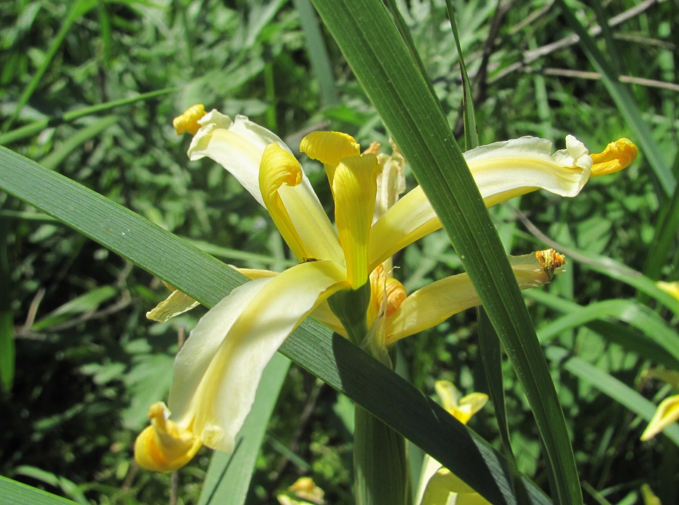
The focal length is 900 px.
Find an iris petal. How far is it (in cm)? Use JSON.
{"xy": [242, 348], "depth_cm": 16.1}
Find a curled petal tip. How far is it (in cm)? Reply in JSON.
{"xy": [164, 442], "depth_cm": 15.9}
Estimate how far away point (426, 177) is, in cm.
15.9
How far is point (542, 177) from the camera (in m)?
0.186
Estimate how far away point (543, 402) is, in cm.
17.1
